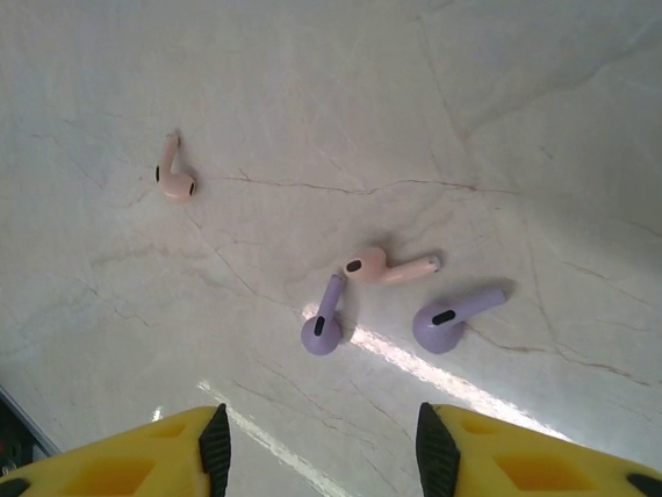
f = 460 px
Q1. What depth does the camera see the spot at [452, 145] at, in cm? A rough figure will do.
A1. About 15 cm

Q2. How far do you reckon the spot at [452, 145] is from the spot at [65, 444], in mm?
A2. About 350 mm

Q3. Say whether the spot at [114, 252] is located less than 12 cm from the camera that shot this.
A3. No

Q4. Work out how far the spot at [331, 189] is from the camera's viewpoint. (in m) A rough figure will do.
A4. About 0.18 m

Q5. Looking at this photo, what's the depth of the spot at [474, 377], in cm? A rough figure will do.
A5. About 16 cm

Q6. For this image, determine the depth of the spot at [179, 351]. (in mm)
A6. About 242 mm

